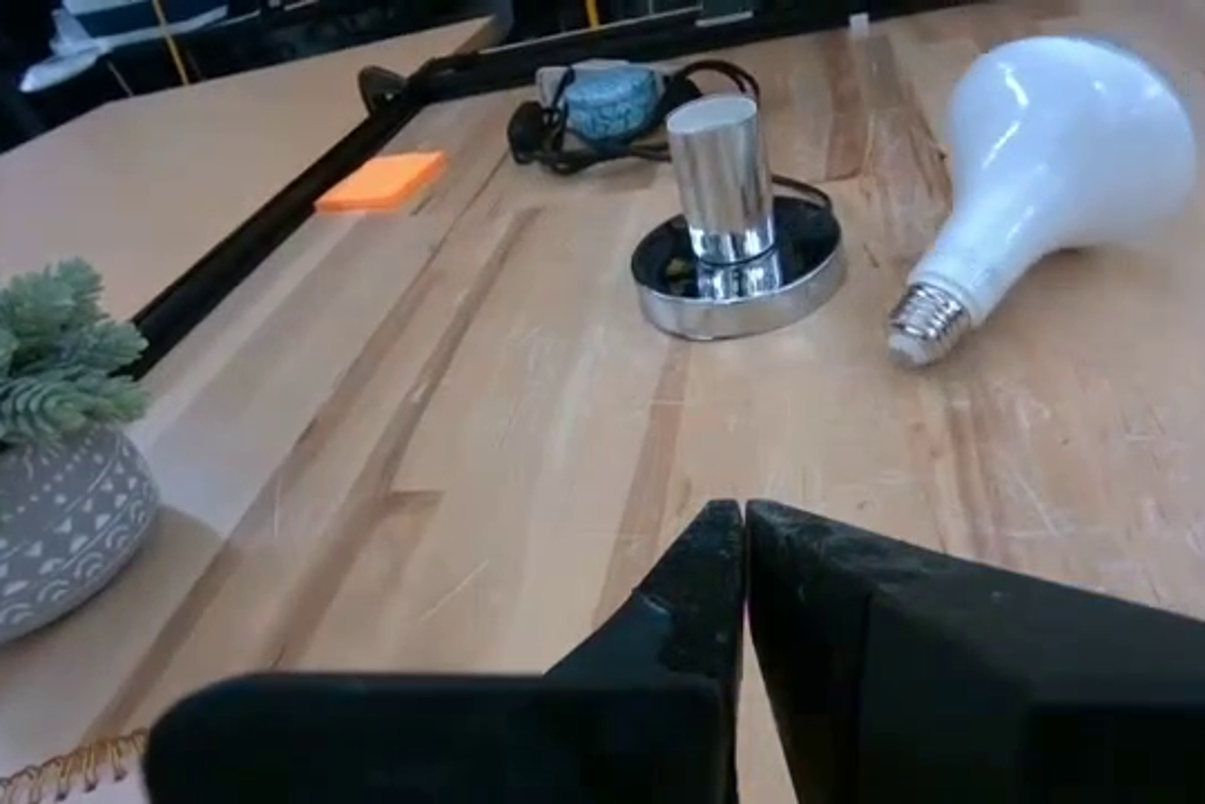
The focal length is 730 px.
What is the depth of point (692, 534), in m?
0.091
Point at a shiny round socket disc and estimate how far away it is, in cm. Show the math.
Pixel: (706, 302)
Edge pixels: (638, 290), (839, 251)
Size in the image = sqrt((839 - 638)**2 + (290 - 251)**2) = 205 px
True size ~ 9.0 cm
Distance from the camera = focal length * true size / size in the image = 730 * 9.0 / 205 = 32.0 cm
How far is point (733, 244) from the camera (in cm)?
31.9
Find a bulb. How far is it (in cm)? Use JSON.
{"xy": [1074, 137], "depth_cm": 25.0}
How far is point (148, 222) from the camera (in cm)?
61.0
